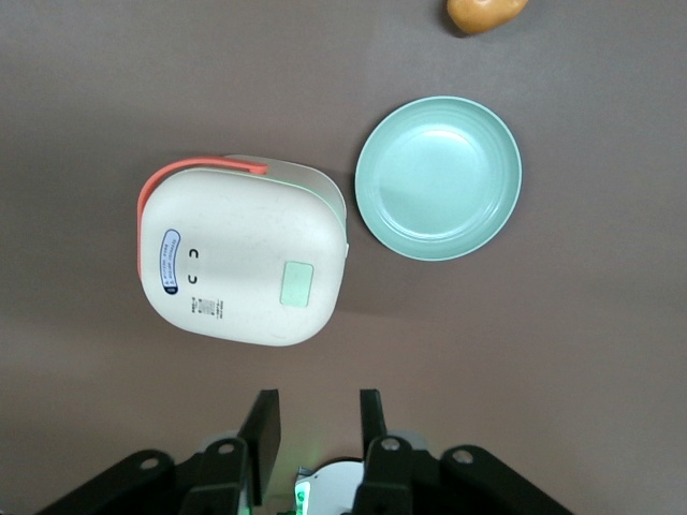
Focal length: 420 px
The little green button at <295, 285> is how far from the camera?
37.2 cm

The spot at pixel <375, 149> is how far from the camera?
49.7 cm

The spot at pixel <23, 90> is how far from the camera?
49.4 cm

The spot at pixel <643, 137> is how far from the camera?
49.5 cm

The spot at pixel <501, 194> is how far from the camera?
51.0 cm

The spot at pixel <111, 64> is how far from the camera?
48.2 cm

